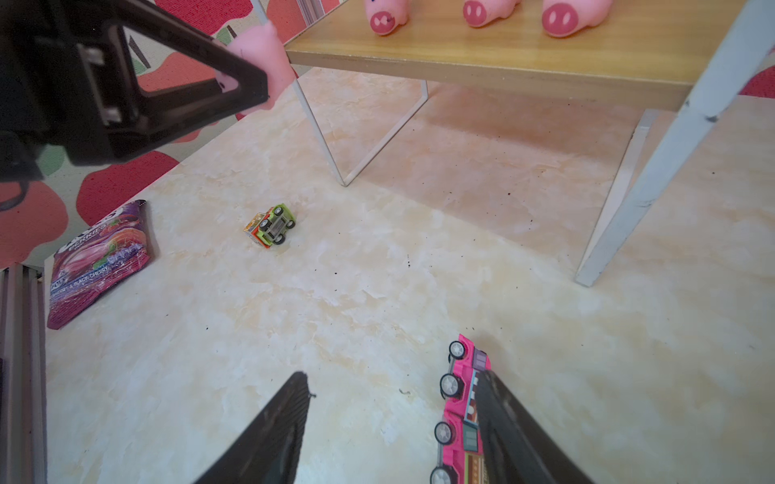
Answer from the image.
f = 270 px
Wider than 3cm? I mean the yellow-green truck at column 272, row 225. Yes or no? yes
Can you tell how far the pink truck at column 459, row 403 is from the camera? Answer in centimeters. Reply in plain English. The distance between the lens and the pink truck at column 459, row 403 is 17.7cm.
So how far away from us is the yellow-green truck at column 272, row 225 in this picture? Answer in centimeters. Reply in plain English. Relative to the camera, the yellow-green truck at column 272, row 225 sits at a depth of 32.7cm.
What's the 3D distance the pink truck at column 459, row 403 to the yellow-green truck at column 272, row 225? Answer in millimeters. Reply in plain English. The distance of the pink truck at column 459, row 403 from the yellow-green truck at column 272, row 225 is about 265mm.
